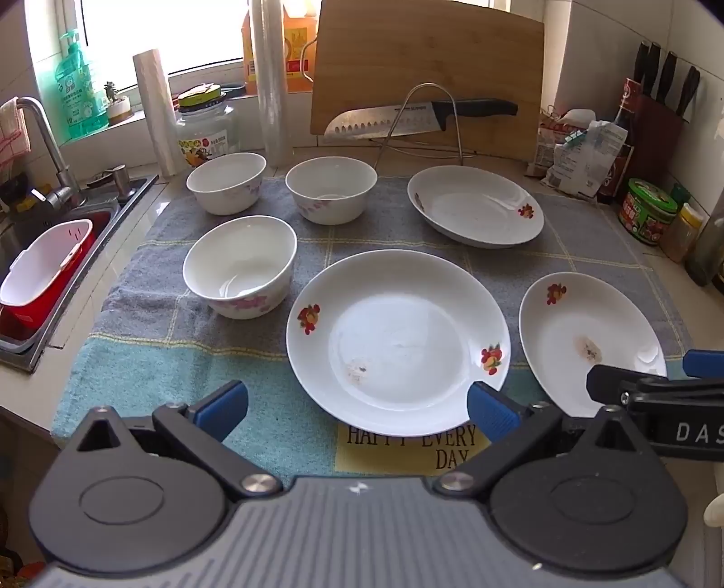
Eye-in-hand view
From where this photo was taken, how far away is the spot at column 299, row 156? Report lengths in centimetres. About 53.1 cm.
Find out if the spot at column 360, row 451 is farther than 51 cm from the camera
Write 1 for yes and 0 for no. 0
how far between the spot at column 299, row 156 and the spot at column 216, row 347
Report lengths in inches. My estimate is 15.1 in.
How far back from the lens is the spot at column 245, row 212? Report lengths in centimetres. 41.1 cm from the camera.
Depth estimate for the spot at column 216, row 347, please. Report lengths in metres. It's 0.282 m away.
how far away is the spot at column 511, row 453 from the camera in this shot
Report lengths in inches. It's about 2.6 in away.
